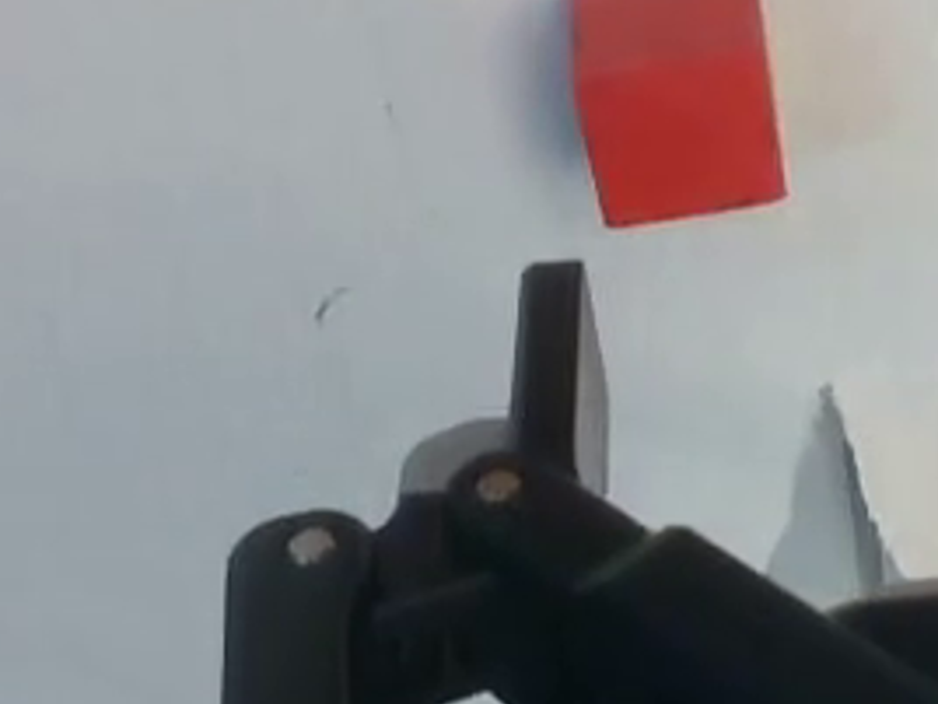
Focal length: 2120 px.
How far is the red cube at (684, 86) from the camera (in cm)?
53.0
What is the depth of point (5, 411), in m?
0.669
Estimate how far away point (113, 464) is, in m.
0.686
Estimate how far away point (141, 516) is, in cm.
70.4
